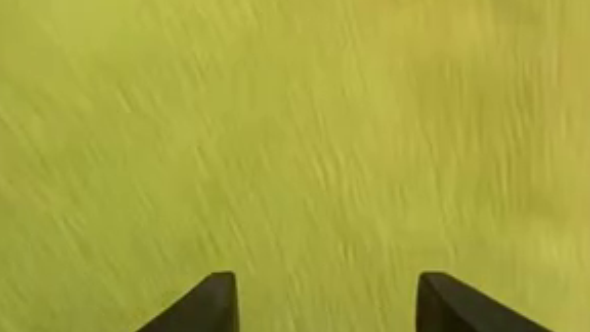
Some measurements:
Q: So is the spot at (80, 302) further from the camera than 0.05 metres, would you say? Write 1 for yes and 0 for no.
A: 1
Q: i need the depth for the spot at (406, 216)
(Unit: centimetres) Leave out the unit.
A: 14.7
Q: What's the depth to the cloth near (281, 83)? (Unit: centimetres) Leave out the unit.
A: 15.4
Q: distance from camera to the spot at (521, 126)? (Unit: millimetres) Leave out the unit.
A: 161
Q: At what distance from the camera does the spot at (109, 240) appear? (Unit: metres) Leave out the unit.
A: 0.132
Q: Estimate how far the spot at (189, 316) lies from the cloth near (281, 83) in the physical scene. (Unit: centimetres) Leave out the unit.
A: 7.9
